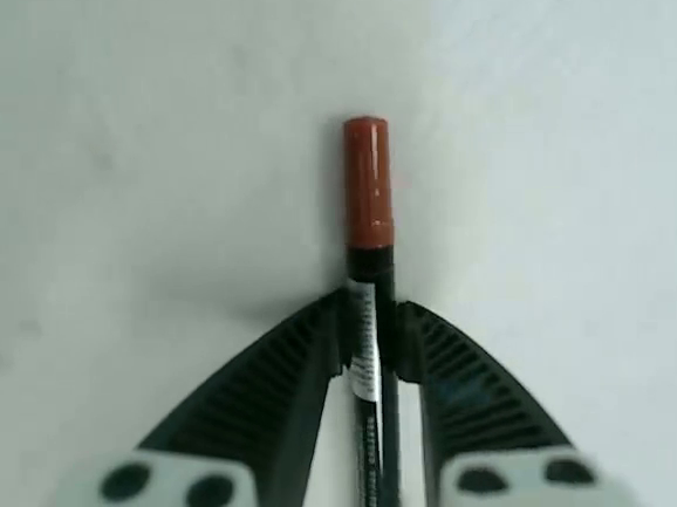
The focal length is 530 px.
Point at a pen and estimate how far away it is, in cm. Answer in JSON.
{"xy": [366, 185], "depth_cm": 13.1}
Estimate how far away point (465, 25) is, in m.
0.137
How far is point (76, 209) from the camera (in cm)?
13.8
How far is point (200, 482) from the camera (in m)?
0.074
